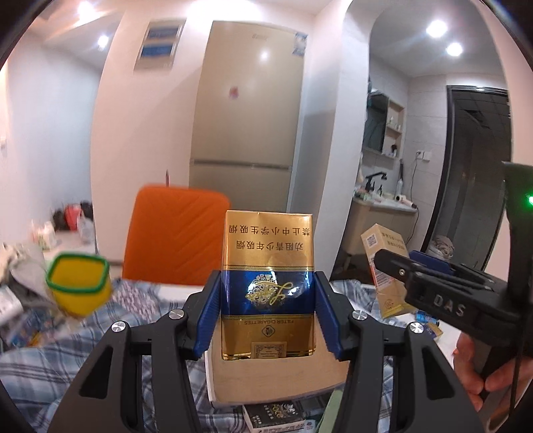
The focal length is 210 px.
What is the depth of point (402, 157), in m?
1.75
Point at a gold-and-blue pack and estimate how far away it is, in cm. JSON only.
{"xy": [267, 262], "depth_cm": 11.1}
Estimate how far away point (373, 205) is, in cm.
129.6
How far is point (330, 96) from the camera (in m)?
1.08
